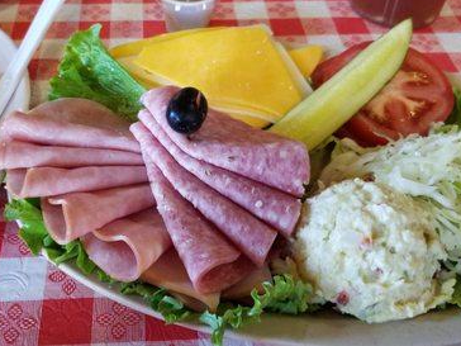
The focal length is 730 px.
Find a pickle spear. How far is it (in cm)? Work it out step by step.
Location: (347, 89)
Endpoints: (289, 137), (410, 33)
Span in pixels = sqrt((410 - 289)^2 + (137 - 33)^2) = 160 px
Actual span ≈ 8.3 cm
Distance = focal length * actual span / span in pixels = 730 * 8.3 / 160 = 37.9 cm
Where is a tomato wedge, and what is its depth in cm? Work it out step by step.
Location: (395, 99)
Endpoints: (314, 86), (454, 102)
Span in pixels = sqrt((454 - 314)^2 + (102 - 86)^2) = 141 px
Actual span ≈ 7.3 cm
Distance = focal length * actual span / span in pixels = 730 * 7.3 / 141 = 37.8 cm
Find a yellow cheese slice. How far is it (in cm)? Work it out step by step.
Location: (227, 69)
Endpoints: (126, 61), (308, 84)
Span in pixels = sqrt((308 - 126)^2 + (84 - 61)^2) = 183 px
Actual span ≈ 9.9 cm
Distance = focal length * actual span / span in pixels = 730 * 9.9 / 183 = 39.5 cm
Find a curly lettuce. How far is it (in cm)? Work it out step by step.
Location: (95, 75)
Endpoints: (65, 50), (138, 110)
Span in pixels = sqrt((138 - 65)^2 + (110 - 50)^2) = 94 px
Actual span ≈ 5.1 cm
Distance = focal length * actual span / span in pixels = 730 * 5.1 / 94 = 39.6 cm
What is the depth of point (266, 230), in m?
0.310
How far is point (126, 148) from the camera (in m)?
0.336
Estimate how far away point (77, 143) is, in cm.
33.5
